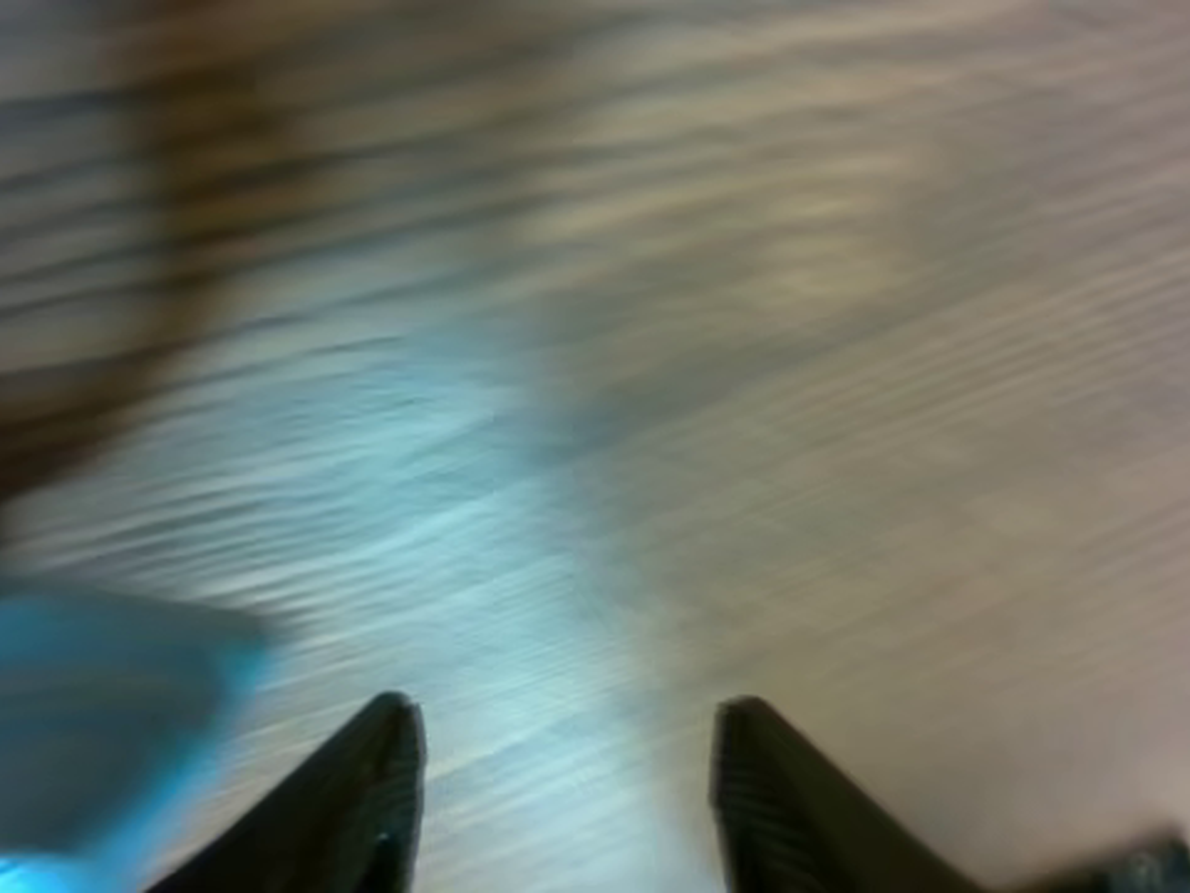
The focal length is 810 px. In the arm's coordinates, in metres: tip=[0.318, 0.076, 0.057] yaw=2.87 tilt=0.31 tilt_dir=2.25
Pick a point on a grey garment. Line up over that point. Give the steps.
Grey garment: pixel (8, 705)
Where the gripper would land: (478, 439)
Error right in the image ~ -0.086 m
Error up in the image ~ -0.031 m
Image right, in the arm's axes = (cos(yaw), sin(yaw)) = (cos(2.87), sin(2.87)) = (-0.963, 0.268)
Image up, in the arm's axes = (-sin(yaw), cos(yaw)) = (-0.268, -0.963)
Move = error right * image right + error up * image up = -0.086 * (-0.963, 0.268) + (-0.031) * (-0.268, -0.963) = (0.091, 0.007) m
New position = tip + move = (0.318, 0.076) + (0.091, 0.007) = (0.409, 0.083) m
Distance to move = sqrt(0.091**2 + 0.007**2) = 0.091 m
Lined up before moving (within 0.02 m)? 0.091 >= 0.02, so no
